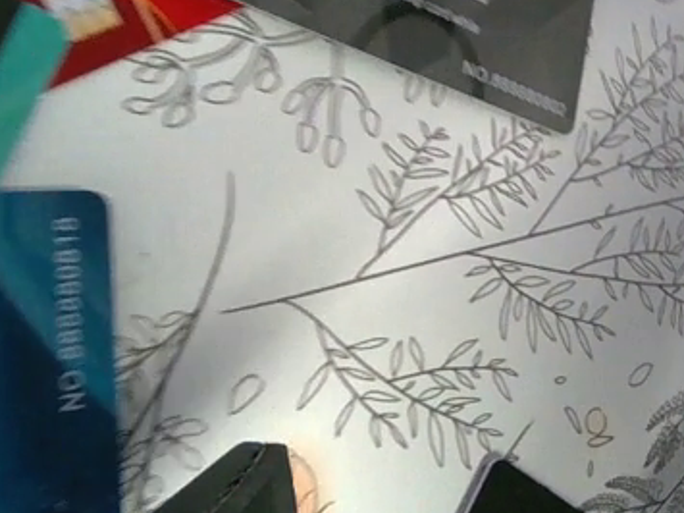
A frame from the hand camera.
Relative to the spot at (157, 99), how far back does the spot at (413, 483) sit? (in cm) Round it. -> 2
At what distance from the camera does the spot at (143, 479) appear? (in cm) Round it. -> 13
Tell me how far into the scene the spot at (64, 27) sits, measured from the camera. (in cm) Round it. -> 13
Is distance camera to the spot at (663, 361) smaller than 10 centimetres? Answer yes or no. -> No
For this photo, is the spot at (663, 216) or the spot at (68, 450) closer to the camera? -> spot at (68, 450)
